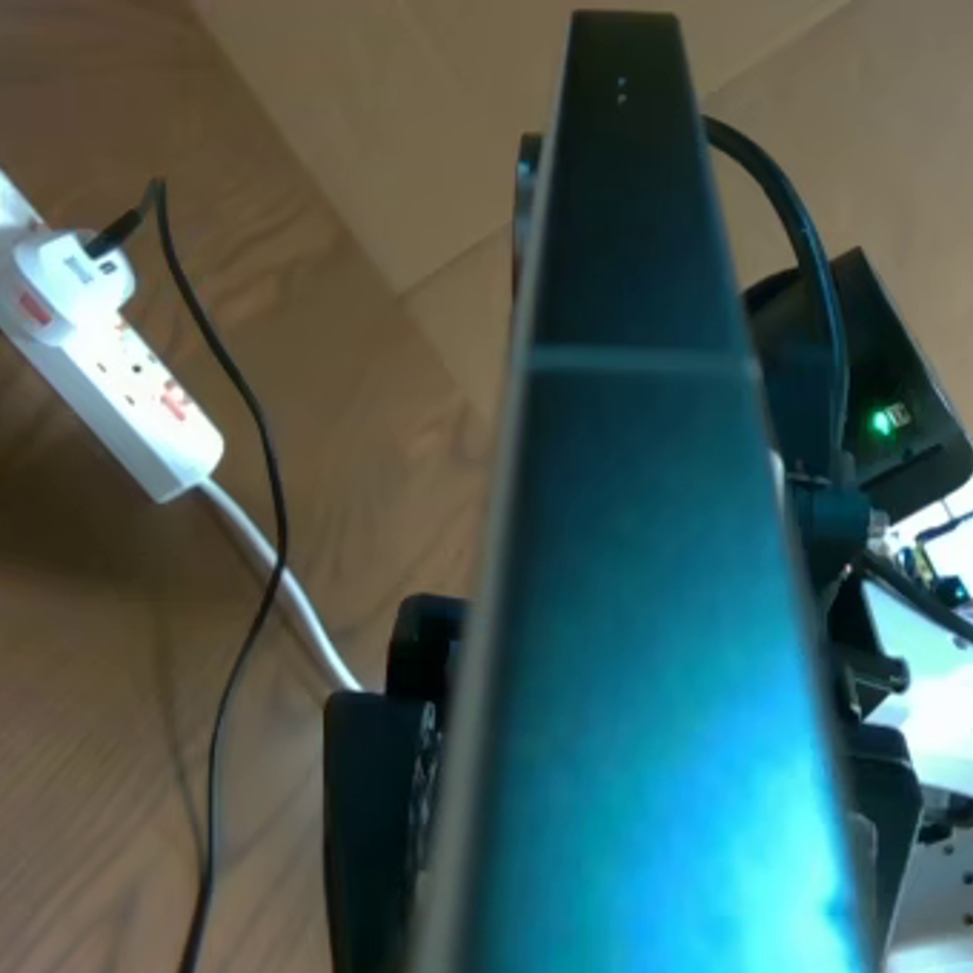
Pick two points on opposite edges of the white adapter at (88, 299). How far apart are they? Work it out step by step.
Physical span ≈ 7.1 cm
Opposite edges: (27, 355), (127, 265)
Apparent span = √((127 − 27)² + (355 − 265)²) = 135 px
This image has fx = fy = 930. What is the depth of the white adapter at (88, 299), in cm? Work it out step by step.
Depth = focal length × physical span ÷ apparent span = 930 × 7.1 ÷ 135 = 48.9 cm
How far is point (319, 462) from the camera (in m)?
0.693
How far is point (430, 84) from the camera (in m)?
0.822
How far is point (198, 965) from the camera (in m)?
0.433
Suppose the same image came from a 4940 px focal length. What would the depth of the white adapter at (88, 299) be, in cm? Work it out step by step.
Depth = focal length × physical span ÷ apparent span = 4940 × 7.1 ÷ 135 = 259.8 cm
